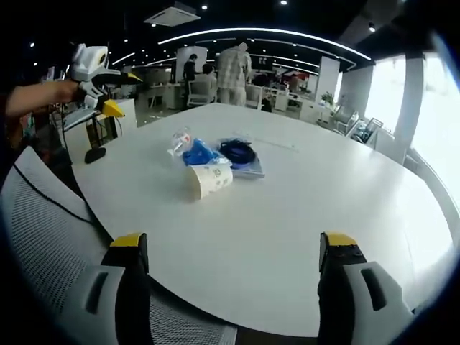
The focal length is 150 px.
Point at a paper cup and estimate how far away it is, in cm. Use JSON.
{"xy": [210, 177], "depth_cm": 29.4}
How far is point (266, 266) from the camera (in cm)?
19.7
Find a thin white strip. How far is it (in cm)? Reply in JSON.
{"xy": [280, 65], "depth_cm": 462.9}
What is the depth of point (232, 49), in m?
1.62
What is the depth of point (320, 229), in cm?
25.6
